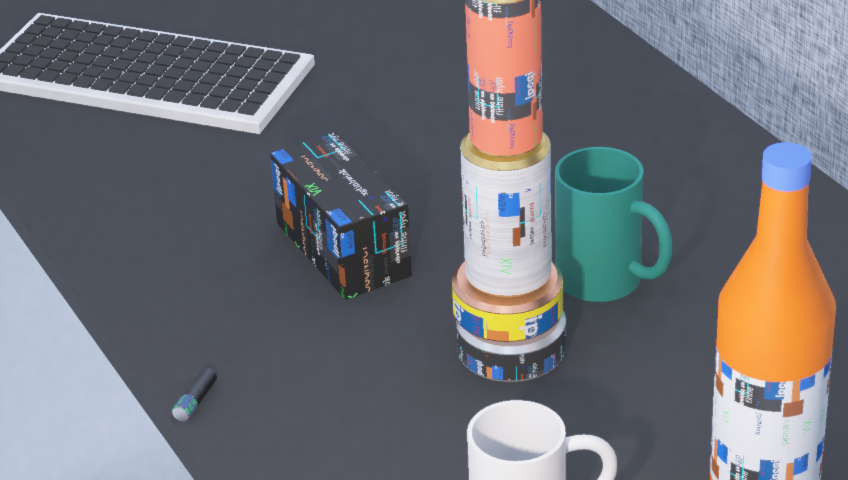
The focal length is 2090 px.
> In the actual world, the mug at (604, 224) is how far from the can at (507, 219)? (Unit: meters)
0.14
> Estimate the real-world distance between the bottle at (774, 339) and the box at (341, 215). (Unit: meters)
0.45
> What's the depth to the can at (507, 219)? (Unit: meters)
1.53
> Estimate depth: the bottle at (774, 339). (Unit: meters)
1.34
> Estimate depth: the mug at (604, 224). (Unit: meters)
1.64
